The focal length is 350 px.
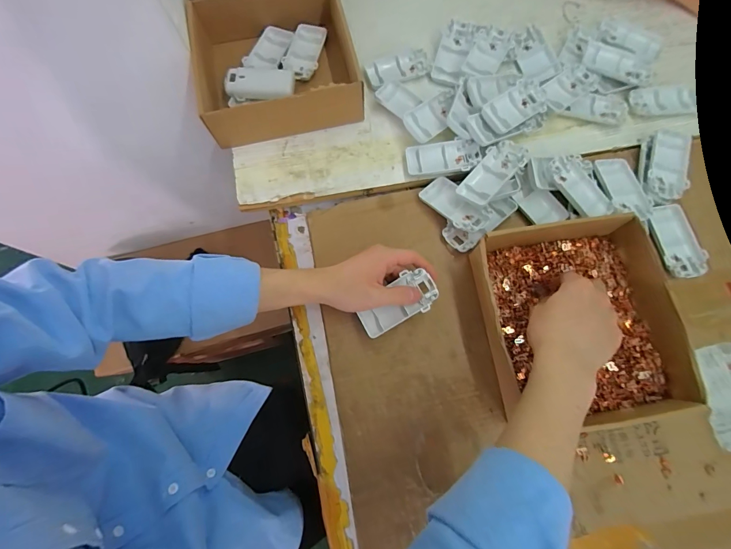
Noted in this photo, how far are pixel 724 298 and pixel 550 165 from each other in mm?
258

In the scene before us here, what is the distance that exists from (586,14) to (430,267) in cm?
48.4

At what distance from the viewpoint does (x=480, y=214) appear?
0.45 m

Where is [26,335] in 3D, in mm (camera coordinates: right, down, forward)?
(-249, 45, 260)

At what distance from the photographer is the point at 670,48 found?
0.52 metres

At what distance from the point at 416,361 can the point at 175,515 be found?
1.074ft

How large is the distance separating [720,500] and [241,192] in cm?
64.0

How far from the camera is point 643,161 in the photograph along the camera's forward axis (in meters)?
0.47

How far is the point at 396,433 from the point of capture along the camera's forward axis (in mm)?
405

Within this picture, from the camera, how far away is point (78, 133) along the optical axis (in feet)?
1.88

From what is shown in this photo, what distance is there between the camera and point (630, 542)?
1.177ft

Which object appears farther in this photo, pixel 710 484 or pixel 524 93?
pixel 524 93

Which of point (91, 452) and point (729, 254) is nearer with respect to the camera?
point (91, 452)

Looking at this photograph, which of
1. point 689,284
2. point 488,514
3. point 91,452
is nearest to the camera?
point 488,514

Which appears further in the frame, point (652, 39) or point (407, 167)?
point (652, 39)

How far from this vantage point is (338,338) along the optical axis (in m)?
0.43

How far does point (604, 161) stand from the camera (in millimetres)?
471

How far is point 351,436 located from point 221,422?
0.18 m

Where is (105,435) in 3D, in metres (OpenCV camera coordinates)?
(-0.303, 0.187, 0.413)

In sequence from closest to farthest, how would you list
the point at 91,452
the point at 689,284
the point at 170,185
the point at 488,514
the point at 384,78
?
1. the point at 488,514
2. the point at 91,452
3. the point at 689,284
4. the point at 384,78
5. the point at 170,185

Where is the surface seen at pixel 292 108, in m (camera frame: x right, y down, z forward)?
(-0.092, -0.210, 0.449)

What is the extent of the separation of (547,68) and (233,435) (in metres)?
0.66

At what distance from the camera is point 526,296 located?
1.376ft
